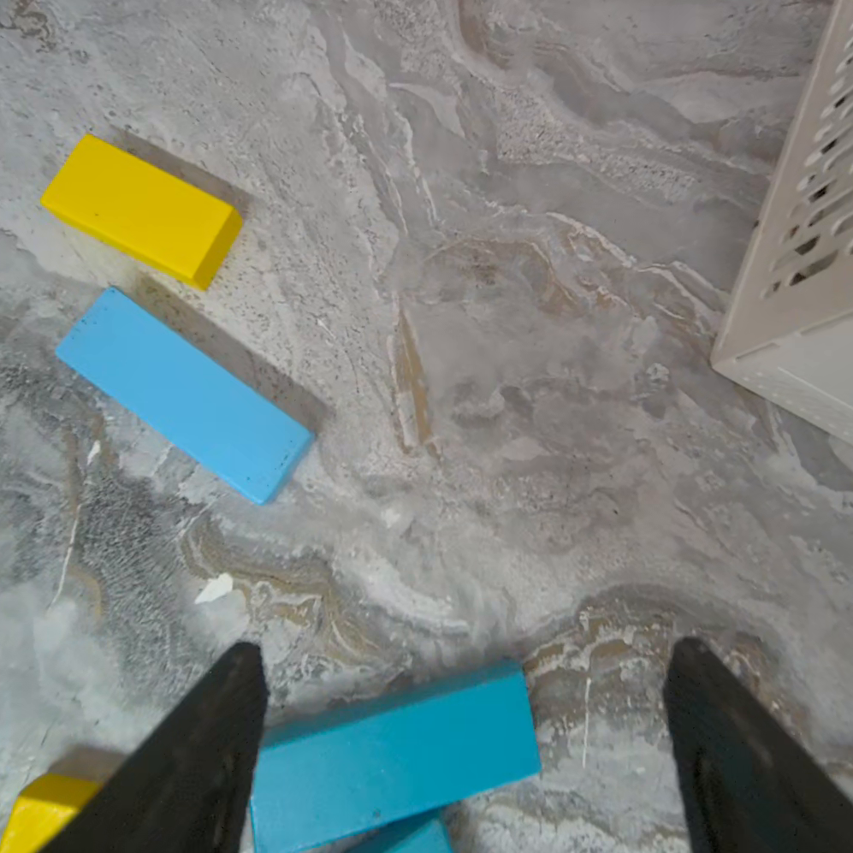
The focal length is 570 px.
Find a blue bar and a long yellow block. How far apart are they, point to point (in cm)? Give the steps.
Blue bar: at (136, 360), depth ≈ 19.8 cm
Long yellow block: at (113, 196), depth ≈ 20.9 cm
Gap in the image plane ≈ 5.8 cm
Depth gap = 20.9 - 19.8 = 1.1 cm
Total distance = √(gap in the image plane² + depth gap²) = √(5.8² + 1.1²) = 5.9 cm
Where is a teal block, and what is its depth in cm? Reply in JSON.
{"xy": [364, 767], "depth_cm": 18.0}
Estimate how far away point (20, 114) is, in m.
0.227
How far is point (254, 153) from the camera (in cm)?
23.6
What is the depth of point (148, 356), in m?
0.198
